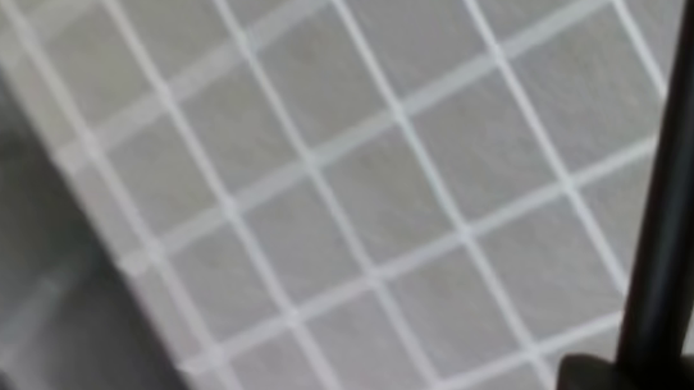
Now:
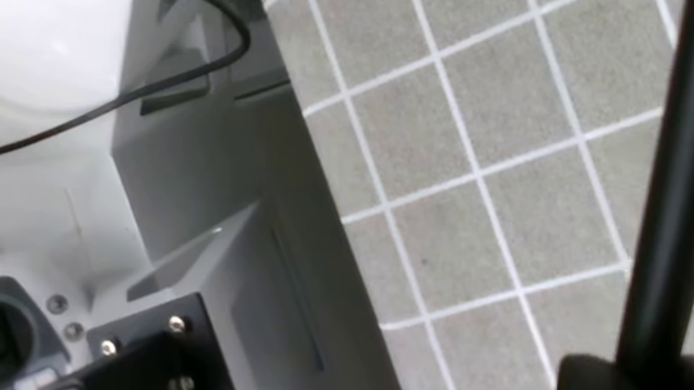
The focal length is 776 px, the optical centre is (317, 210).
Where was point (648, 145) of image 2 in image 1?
[342, 128]
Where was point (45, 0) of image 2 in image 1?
out of view
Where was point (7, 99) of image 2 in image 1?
out of view
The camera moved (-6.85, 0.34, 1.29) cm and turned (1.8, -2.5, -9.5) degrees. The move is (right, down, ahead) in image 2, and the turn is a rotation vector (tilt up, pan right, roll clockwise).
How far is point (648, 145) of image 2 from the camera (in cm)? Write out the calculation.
Match in image 1: (342, 128)
Lens distortion: small
With the camera's turn undone = (342, 128) rotated by (-1.8, 2.5, 9.5) degrees = (387, 160)
Disparity in x = 387 - 648 = -261 px
Pixels from centre = 387 - 317 = 70 px
Depth = (focal length · move right - pixels from centre · move ahead) / disparity = (776 · (-6.85) - 70 · 1.29) / (-261) = (-5315.6 - 90.3) / (-261) = -5405.9 / (-261) = 20.7 cm
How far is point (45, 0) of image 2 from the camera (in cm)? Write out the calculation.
Match in image 1: out of view, so can't triangulate
Depth by eye ≈ 31.6 cm
